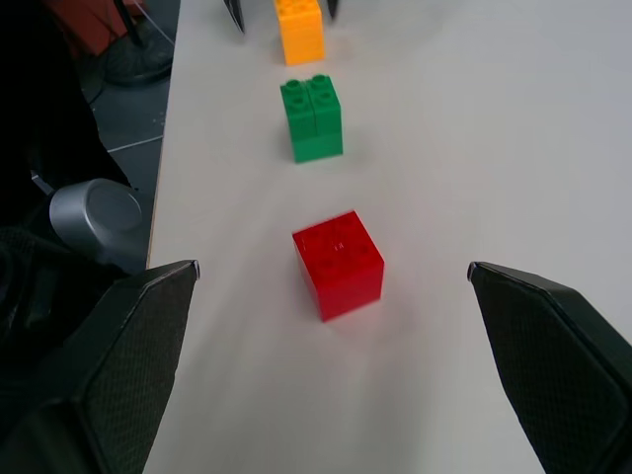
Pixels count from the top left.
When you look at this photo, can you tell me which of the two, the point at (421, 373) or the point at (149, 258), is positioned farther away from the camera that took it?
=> point at (149, 258)
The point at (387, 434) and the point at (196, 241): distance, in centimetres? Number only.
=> 13.6
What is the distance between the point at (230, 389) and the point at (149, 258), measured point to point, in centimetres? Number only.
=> 8.7
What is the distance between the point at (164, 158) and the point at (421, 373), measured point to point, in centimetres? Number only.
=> 20.0
